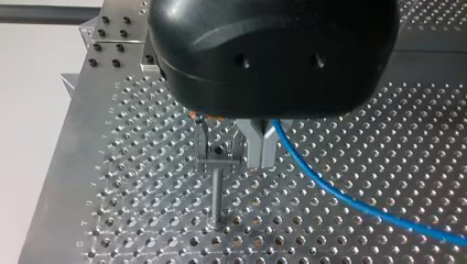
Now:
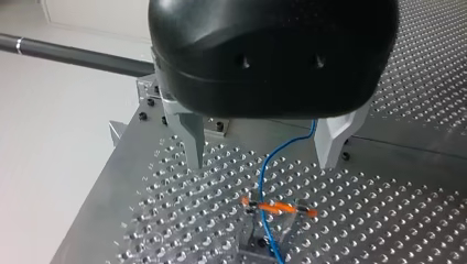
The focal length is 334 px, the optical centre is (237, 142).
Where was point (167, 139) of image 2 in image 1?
[123, 81]
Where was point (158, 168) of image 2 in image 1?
[119, 111]
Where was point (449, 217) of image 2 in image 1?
[398, 106]
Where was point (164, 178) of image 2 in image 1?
[127, 119]
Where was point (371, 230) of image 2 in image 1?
[329, 130]
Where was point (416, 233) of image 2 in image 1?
[369, 125]
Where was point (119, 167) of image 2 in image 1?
[80, 117]
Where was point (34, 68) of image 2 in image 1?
out of view
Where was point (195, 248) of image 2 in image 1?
[170, 175]
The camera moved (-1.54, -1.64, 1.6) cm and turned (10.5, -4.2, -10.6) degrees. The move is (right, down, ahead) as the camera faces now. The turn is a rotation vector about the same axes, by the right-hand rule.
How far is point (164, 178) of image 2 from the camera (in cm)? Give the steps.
Match in image 1: (127, 119)
Lens distortion: small
With the camera's turn undone = (127, 119) rotated by (-10.5, 4.2, 10.6) degrees = (154, 163)
Disparity in y = 163 - 178 = -15 px
Pixels from centre = 163 - 142 = 21 px
Depth = (focal length * move down - pixels from centre * move ahead) / disparity = (334 * (-1.64) - 21 * 1.6) / (-15) = (-547.76 - 33.6) / (-15) = -581.36 / (-15) = 38.8 cm
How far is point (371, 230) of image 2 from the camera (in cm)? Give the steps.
Match in image 1: (329, 130)
Lens distortion: small
With the camera's turn undone = (329, 130) rotated by (-10.5, 4.2, 10.6) degrees = (352, 212)
Disparity in x = 352 - 371 = -19 px
Pixels from centre = 352 - 237 = 115 px
Depth = (focal length * move right - pixels from centre * move ahead) / disparity = (334 * (-1.54) - 115 * 1.6) / (-19) = (-514.36 - 184) / (-19) = -698.36 / (-19) = 36.8 cm
